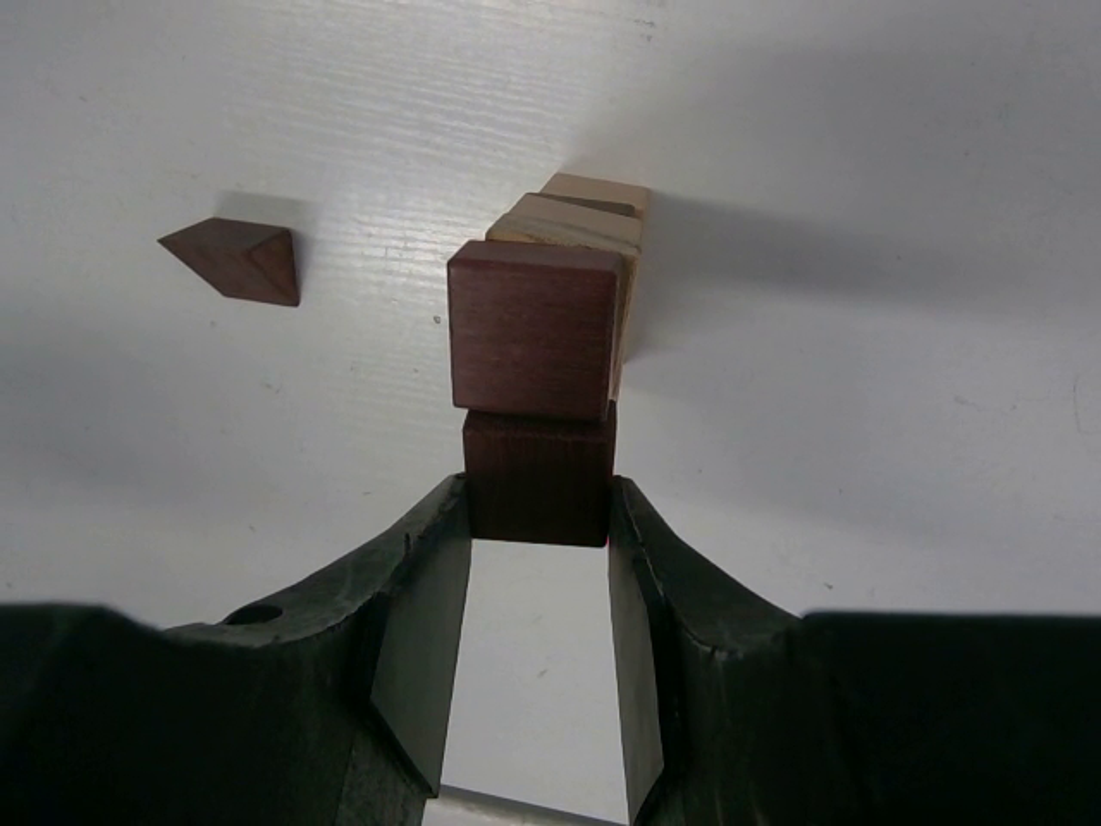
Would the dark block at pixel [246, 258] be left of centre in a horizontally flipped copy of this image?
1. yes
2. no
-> 2
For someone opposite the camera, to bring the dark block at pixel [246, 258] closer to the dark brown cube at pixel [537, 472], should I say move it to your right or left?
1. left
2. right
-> 1
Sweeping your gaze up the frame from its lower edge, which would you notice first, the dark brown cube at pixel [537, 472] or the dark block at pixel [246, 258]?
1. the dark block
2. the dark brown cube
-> 2
